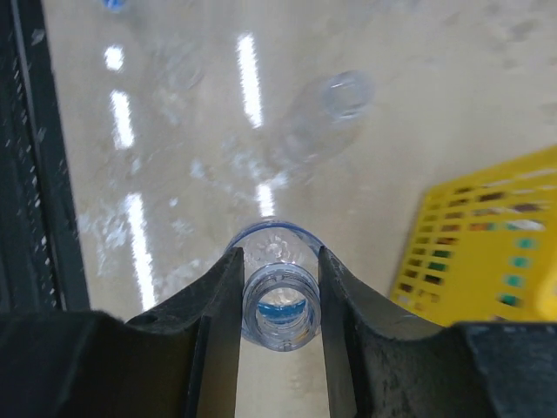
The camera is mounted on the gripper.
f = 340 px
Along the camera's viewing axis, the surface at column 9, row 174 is 15 in out.
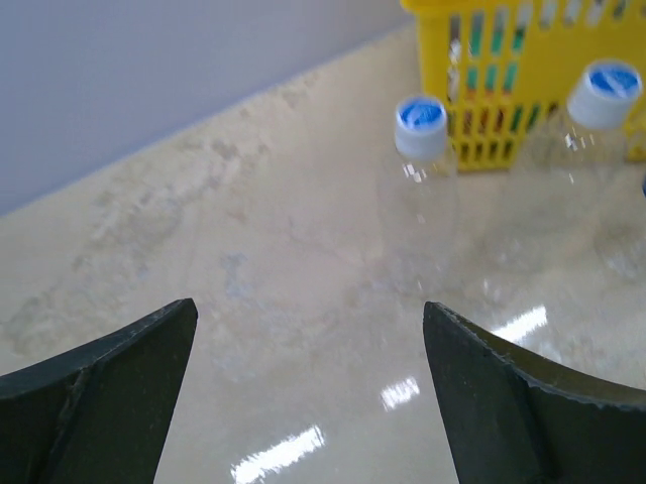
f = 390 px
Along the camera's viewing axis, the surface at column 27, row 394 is 3 in out.
